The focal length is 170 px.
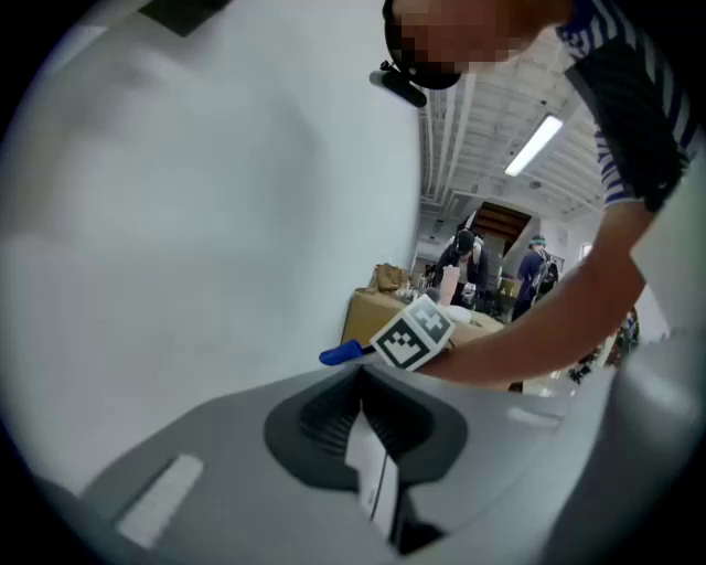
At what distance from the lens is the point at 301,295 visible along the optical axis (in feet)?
1.44

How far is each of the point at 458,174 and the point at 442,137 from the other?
1.16 meters

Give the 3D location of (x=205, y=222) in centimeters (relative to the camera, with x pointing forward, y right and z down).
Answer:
(18.1, -21.1, -8.6)

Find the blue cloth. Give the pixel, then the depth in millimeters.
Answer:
(340, 354), 326 millimeters

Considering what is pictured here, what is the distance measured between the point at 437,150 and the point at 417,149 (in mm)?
489

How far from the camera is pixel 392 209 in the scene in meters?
1.15

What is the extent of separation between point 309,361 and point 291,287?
31.3 centimetres

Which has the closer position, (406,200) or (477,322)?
(477,322)

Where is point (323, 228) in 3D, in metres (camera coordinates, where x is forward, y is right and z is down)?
(0.463, -0.088, -0.155)

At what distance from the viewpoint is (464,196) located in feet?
8.74

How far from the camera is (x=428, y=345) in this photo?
0.594 ft

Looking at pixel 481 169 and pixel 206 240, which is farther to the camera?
pixel 481 169

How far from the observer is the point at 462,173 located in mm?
2301

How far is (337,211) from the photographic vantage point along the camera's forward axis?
50.1 centimetres

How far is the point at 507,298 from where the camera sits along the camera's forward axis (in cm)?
229.0

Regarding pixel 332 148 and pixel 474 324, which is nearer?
pixel 332 148

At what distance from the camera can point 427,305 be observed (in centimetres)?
21.8

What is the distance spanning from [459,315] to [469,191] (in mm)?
3080
